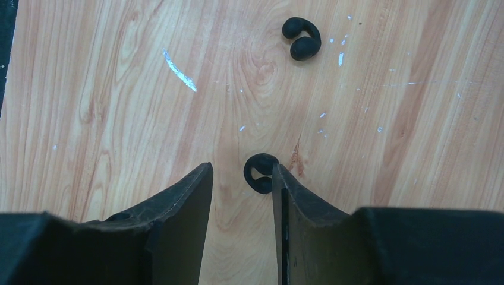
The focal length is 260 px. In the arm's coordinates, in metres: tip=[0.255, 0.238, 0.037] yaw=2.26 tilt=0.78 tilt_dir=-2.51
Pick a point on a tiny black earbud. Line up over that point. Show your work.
Tiny black earbud: pixel (305, 47)
Where the gripper would land: (239, 163)
Offset right in the picture ≈ 0.041 m
Offset up in the picture ≈ 0.073 m
Picture right, in the arm's axes = (cos(yaw), sin(yaw)) = (cos(2.26), sin(2.26)) = (-0.636, 0.772)
Picture up, in the arm's axes = (-sin(yaw), cos(yaw)) = (-0.772, -0.636)
Move = offset right × picture right + offset up × picture up = 0.041 × (-0.636, 0.772) + 0.073 × (-0.772, -0.636) = (-0.082, -0.015) m
Target = tip + move = (0.255, 0.238) + (-0.082, -0.015) = (0.173, 0.223) m
Length of the move = √((-0.082)² + (-0.015)²) = 0.083 m
Lined up before the move (within 0.02 m)? 0.083 ≥ 0.02, so no
